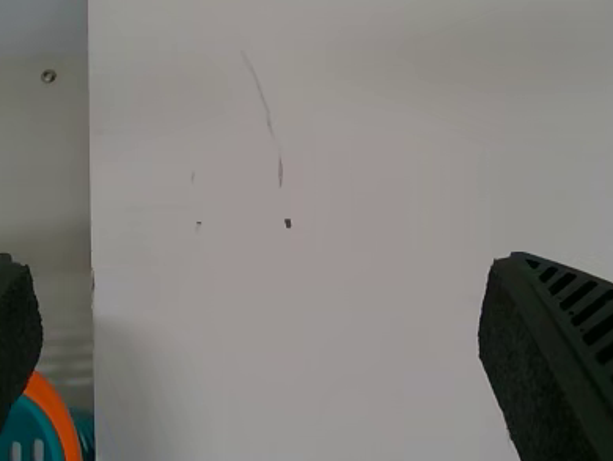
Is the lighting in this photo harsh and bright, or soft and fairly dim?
Soft and fairly dim
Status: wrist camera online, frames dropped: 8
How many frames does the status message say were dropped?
8 frames
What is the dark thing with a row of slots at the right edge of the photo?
It looks like one of the gripper's own fingers, with a rough dark pad.
Can you tell me whether the spot at pixel (55, 151) or the spot at pixel (519, 117) is closer to the camera? Reply in plain English.
the spot at pixel (519, 117)
Tell me how far into the scene the scratch at (261, 96) sits, measured from the camera. Roughly is fine. Reply in plain English.
About 432 mm from the camera.
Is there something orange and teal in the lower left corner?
Yes, there is
How far into the scene is the spot at pixel (107, 123), counting from the camera? Roughly is fine. Reply in plain English.
Somewhere near 425 mm.
